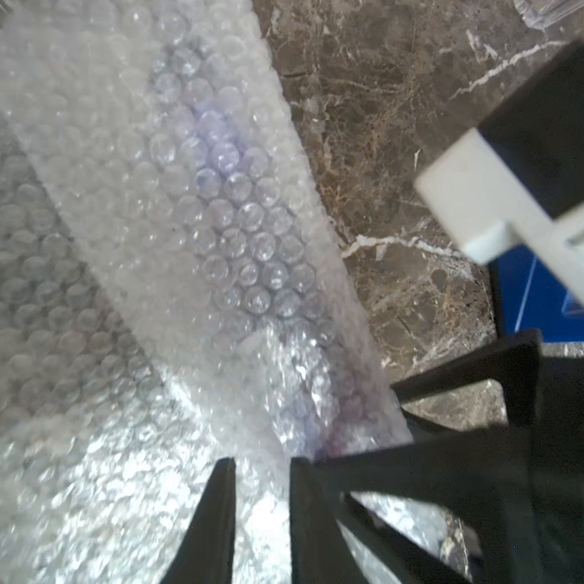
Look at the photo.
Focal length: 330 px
wrist cam: the bubble wrap seen at [65, 226] above or below the jaws' center line, how far
Use centimeters. Roughly is fine. 5 cm up
how far in front of the tool tip is the bubble wrap seen at [65, 226], along the approach
Use centimeters. Roughly is fine. approx. 7 cm
can u tell if the bubble wrap seen at [65, 226] is left or right of gripper left
